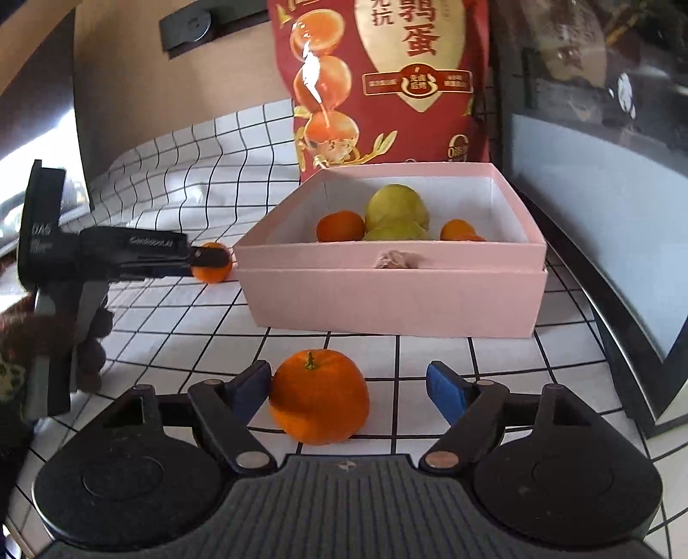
Estimate the camera's range to the pink box near 396,297. In m, please.
Answer: 0.192
So how far is the pink box near 396,297 from the tangerine near 319,402 (m)?
Answer: 0.092
What is the true 3D distance from the dark framed panel near 602,215 to pixel 275,317 (m)?
Answer: 0.243
What's the depth of the tangerine near 319,402 in this frame (m)?
Answer: 0.119
